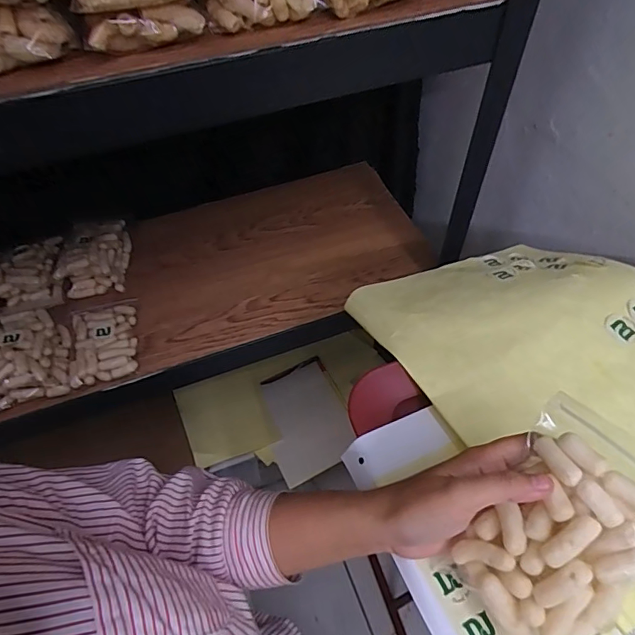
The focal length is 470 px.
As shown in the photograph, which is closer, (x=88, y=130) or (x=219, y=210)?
(x=88, y=130)

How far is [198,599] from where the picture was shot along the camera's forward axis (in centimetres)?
27.5

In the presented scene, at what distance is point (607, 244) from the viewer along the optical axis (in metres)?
0.543

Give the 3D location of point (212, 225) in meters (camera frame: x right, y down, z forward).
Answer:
(-0.170, -0.150, 0.770)

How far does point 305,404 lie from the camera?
0.983m

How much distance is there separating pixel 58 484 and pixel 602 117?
0.613m

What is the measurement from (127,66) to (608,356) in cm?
44.0

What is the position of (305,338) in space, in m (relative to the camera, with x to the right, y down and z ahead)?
(-0.017, 0.030, 0.679)

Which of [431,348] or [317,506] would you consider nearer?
[317,506]

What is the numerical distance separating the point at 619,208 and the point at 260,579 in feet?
1.687

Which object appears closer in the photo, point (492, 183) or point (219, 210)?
point (492, 183)

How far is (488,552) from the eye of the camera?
0.272 m

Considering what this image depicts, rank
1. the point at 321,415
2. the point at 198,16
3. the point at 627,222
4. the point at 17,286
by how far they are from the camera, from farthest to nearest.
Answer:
1. the point at 321,415
2. the point at 17,286
3. the point at 627,222
4. the point at 198,16

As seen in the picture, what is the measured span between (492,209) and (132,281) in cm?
54.7

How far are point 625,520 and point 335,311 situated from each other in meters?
0.452

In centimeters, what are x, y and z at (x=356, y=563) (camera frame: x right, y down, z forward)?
(7.3, 45.9, 88.3)

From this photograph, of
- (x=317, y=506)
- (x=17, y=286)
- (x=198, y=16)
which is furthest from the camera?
(x=17, y=286)

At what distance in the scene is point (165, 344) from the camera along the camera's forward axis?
0.635 meters

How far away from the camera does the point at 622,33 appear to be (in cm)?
46.1

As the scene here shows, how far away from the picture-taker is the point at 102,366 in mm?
586

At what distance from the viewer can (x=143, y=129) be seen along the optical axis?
369 mm

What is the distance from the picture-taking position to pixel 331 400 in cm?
98.7

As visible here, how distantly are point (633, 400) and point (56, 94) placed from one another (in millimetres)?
487
